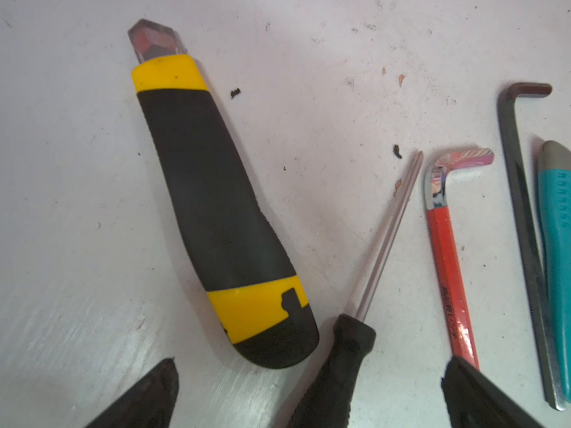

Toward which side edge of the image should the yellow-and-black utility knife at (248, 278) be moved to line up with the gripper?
Right

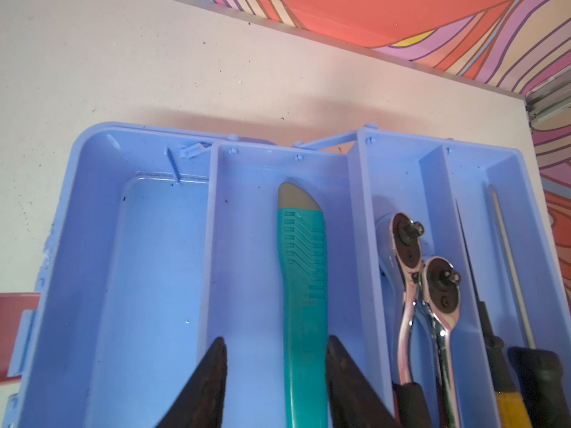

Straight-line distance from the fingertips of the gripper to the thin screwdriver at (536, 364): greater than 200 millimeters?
No

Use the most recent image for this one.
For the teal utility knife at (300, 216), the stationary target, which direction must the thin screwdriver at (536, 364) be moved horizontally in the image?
Left

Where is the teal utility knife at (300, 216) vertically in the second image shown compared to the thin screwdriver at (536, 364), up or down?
Up

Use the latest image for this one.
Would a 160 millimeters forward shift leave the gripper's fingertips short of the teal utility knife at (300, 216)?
No

